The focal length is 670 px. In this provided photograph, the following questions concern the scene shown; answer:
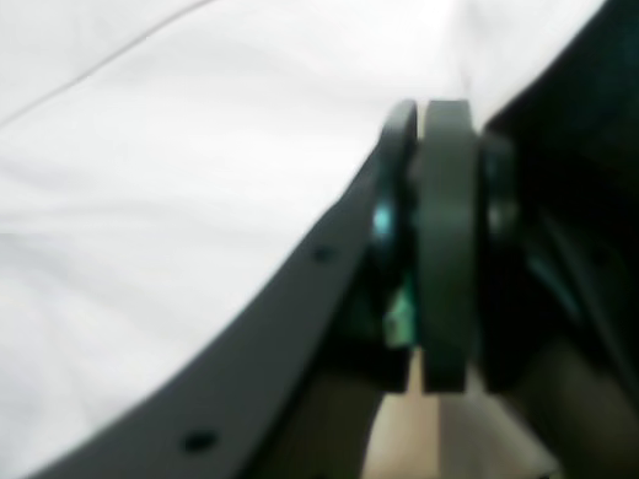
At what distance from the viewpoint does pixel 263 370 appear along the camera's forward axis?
69 millimetres

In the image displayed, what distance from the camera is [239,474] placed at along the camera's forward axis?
58mm

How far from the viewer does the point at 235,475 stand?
0.190 feet

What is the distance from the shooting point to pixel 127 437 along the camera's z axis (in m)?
0.06
